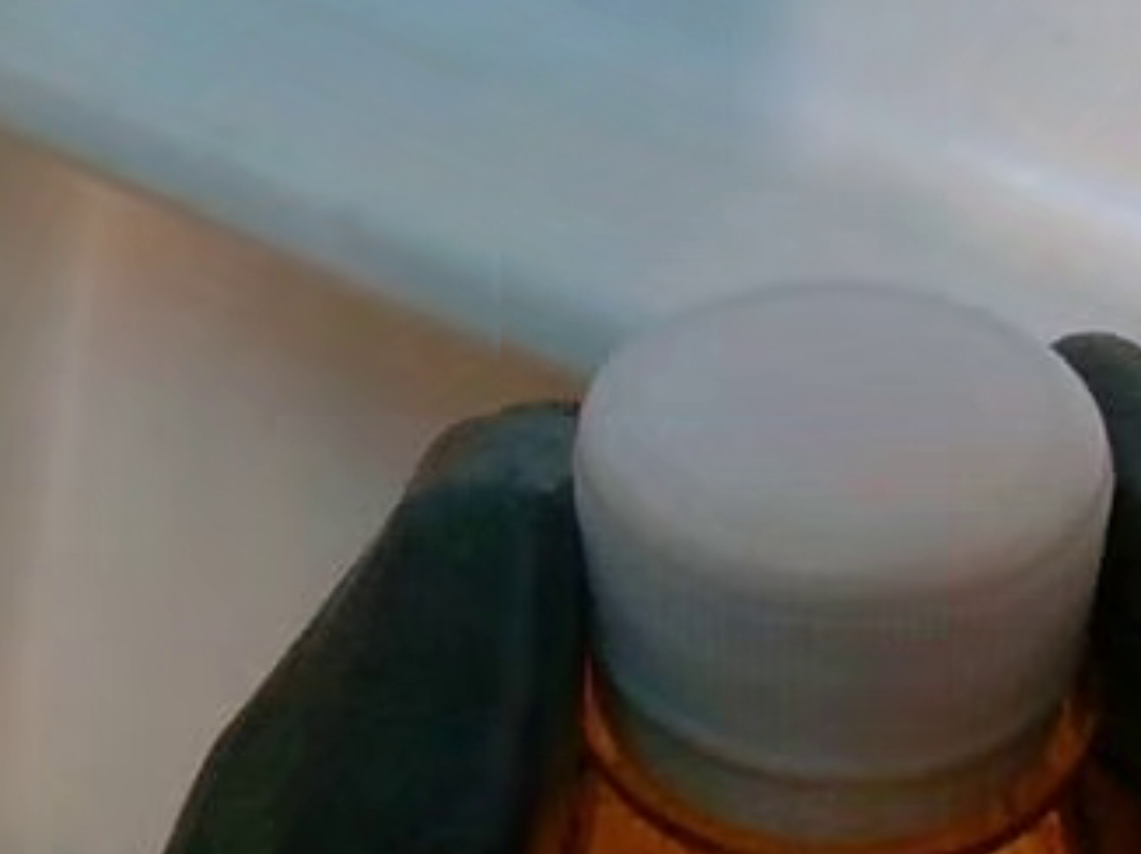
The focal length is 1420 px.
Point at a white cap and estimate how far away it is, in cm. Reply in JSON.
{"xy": [845, 484], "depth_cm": 7.0}
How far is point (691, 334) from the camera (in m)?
0.08
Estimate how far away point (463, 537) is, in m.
0.07
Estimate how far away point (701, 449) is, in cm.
7.3
